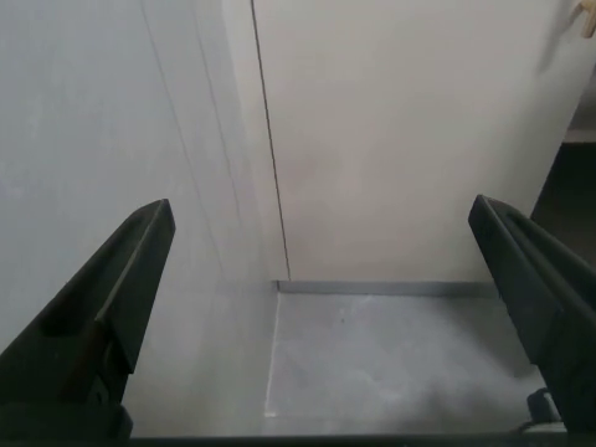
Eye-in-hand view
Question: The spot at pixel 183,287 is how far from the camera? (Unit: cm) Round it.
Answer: Roughly 32 centimetres from the viewpoint.

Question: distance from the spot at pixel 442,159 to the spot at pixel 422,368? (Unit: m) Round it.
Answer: I get 0.39 metres.

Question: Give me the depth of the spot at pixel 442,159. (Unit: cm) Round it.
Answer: It's 55 centimetres away.

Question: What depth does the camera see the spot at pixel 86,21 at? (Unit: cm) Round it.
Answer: Roughly 20 centimetres.

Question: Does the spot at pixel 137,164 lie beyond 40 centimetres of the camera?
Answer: no

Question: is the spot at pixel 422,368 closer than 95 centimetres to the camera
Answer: yes

